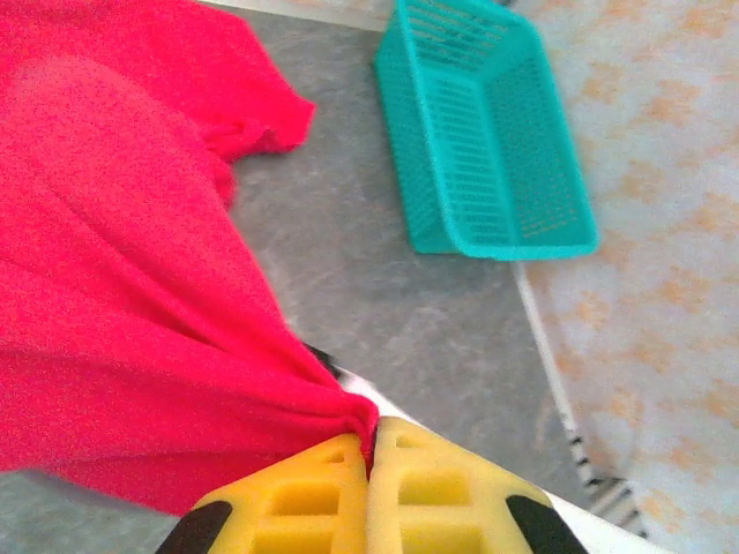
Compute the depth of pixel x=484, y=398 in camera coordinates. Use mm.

That's 554 mm.

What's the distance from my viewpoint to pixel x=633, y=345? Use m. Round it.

0.61 m or so.

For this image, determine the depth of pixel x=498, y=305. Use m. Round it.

I'd estimate 0.61 m.

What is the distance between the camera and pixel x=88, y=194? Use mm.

Pixel x=88, y=194 sits about 144 mm away.

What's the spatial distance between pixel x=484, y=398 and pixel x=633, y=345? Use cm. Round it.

roughly 23 cm

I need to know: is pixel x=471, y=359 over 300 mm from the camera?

Yes

